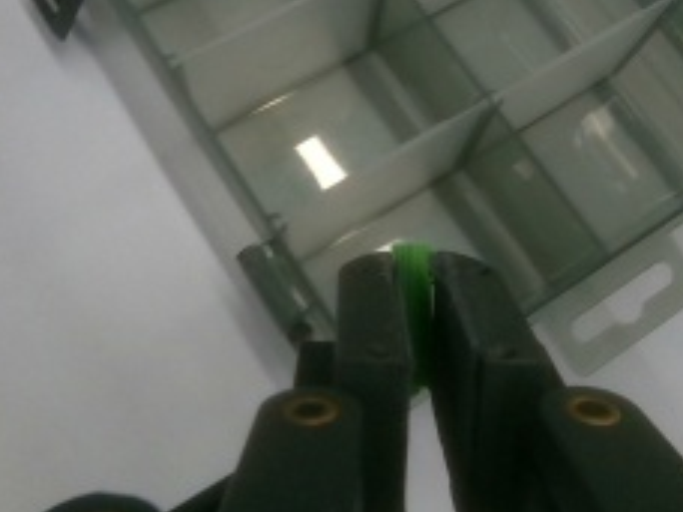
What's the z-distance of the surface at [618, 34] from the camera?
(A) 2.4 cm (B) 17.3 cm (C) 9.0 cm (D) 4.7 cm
B
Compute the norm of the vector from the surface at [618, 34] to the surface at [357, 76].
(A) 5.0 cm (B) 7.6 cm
B
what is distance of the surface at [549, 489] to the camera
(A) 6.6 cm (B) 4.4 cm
A
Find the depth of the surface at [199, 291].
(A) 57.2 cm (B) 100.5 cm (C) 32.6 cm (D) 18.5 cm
D
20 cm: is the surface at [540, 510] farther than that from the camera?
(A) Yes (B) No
B
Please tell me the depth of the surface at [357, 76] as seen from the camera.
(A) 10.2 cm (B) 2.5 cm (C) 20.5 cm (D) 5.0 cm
C
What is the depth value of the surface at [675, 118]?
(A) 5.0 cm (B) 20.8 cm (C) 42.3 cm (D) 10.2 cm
B
